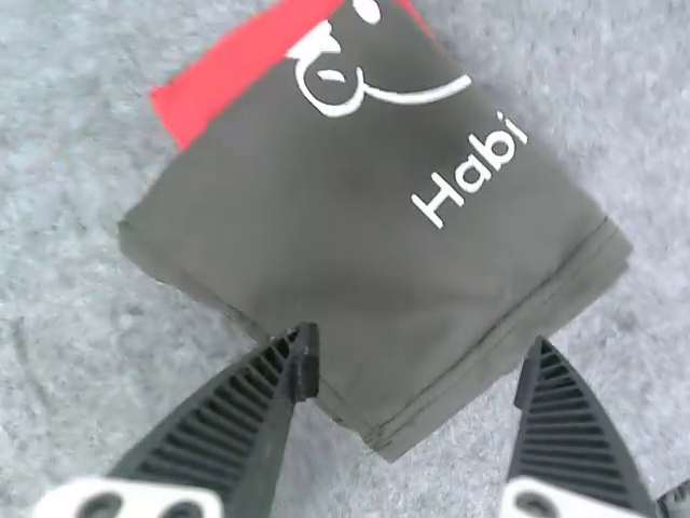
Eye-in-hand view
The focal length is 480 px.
[INFO] extra depth of the spot at pixel 593,383 over the spot at pixel 428,286: 7 cm
[INFO] the spot at pixel 374,278 range from camera: 21 cm
[INFO] measured depth of the spot at pixel 446,397: 22 cm
[INFO] range to the spot at pixel 71,81: 26 cm
[INFO] distance between the spot at pixel 446,397 and the spot at pixel 593,383: 12 cm
[INFO] point-to-point distance the spot at pixel 547,210–the spot at pixel 320,262: 10 cm
